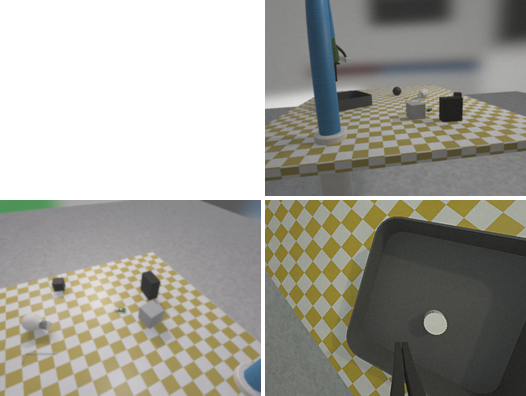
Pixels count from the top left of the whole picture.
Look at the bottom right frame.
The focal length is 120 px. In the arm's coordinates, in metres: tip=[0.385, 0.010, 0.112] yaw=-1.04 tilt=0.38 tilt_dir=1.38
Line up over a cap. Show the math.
Cap: pixel (435, 322)
Where the gripper would land: (414, 311)
Gap right in the picture ≈ 0.034 m
Gap up in the picture ≈ -0.009 m
Picture right, in the arm's axes = (cos(yaw), sin(yaw)) = (cos(-1.04), sin(-1.04)) = (0.506, -0.862)
Picture up, in the arm's axes = (-sin(yaw), cos(yaw)) = (0.862, 0.506)
Move = gap right * picture right + gap up * picture up = 0.034 * (0.506, -0.862) + (-0.009) * (0.862, 0.506) = (0.009, -0.034) m
Goal = tip + move = (0.385, 0.010) + (0.009, -0.034) = (0.394, -0.024) m
Distance to move = sqrt(0.009^2 + (-0.034)^2) = 0.035 m
Lined up to begin with (within 0.02 m)? 0.035 >= 0.02, so no
